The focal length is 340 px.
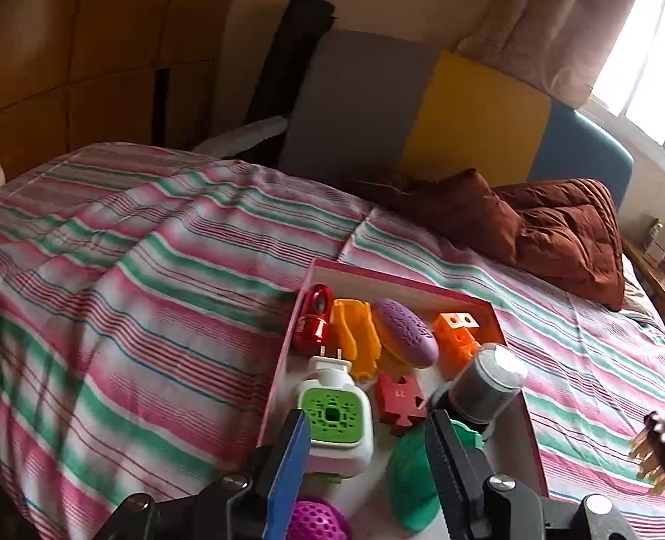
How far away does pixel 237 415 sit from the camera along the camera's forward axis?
20.5 cm

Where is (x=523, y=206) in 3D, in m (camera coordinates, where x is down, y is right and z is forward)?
(-0.154, 0.404, 0.639)

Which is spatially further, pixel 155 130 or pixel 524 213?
pixel 155 130

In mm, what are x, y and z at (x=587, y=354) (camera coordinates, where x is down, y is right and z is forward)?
(98, 336, 343)

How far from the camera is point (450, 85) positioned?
86.2 cm

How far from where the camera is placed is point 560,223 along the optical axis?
0.536 meters

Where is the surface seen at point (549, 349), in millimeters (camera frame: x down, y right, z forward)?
(86, 258, 333)

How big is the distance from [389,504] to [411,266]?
0.912 ft

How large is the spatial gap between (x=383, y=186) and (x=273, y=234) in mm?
215

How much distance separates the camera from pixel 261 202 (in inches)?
17.99

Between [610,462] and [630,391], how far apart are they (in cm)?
17.1

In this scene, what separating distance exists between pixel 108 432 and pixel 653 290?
132.4 cm

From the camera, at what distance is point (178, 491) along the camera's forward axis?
0.494ft

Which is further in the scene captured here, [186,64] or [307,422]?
[186,64]

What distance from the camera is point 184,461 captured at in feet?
0.550

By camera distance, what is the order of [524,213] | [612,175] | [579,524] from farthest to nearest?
[612,175]
[524,213]
[579,524]

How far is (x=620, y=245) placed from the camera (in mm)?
530

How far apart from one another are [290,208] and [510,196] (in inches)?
19.99

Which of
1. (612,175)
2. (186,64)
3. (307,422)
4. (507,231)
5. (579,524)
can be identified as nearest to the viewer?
(579,524)

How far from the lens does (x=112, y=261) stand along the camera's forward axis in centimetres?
30.8

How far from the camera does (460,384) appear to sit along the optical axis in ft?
0.682

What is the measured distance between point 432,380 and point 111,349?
26.0 cm

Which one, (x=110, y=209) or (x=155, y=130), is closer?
(x=110, y=209)
